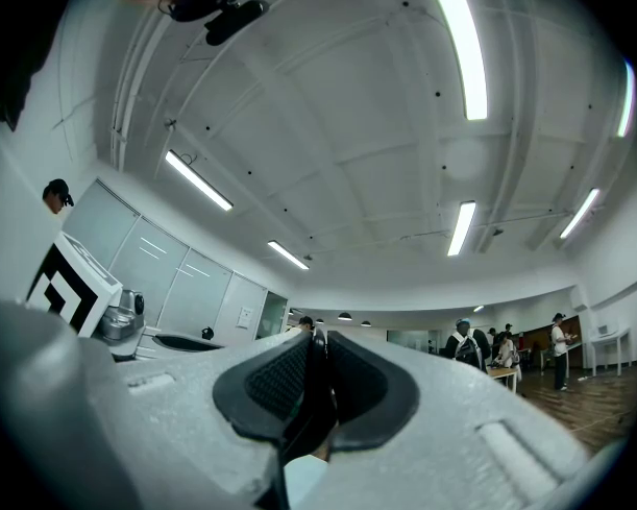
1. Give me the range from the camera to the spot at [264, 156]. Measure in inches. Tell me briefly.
The range from the camera to the spot at [264, 156] is 84.8 inches.
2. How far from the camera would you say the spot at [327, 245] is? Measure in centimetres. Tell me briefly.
The estimated depth of the spot at [327, 245] from the camera is 392.1 centimetres.
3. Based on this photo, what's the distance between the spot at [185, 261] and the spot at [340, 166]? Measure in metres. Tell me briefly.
The spot at [340, 166] lies at a distance from the spot at [185, 261] of about 3.031 metres.
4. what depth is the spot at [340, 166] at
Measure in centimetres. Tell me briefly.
In camera coordinates, the spot at [340, 166] has a depth of 213.2 centimetres.
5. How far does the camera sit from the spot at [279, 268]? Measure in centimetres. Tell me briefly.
The depth of the spot at [279, 268] is 427.8 centimetres.
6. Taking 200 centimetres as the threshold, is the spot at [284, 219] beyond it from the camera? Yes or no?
yes
